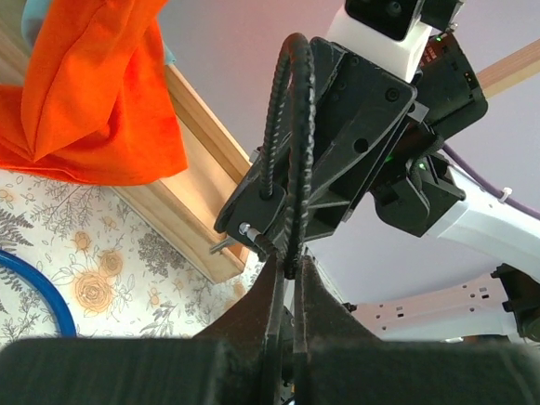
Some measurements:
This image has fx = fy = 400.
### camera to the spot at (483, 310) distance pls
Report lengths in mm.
450 mm

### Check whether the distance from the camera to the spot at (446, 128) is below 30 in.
yes

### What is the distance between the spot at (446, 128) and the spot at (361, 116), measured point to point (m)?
0.129 m

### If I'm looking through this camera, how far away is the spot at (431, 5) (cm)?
20.6 cm

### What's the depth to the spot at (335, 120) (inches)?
9.5 in

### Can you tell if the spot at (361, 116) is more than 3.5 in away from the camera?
yes

